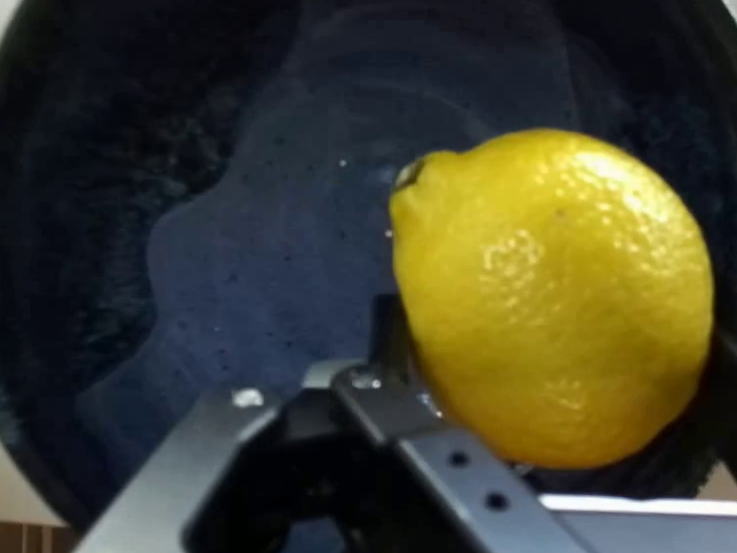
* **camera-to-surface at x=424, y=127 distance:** 21.0 centimetres
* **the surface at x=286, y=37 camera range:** 20.7 centimetres
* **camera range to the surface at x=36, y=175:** 19.1 centimetres
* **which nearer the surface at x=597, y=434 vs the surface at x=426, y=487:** the surface at x=426, y=487
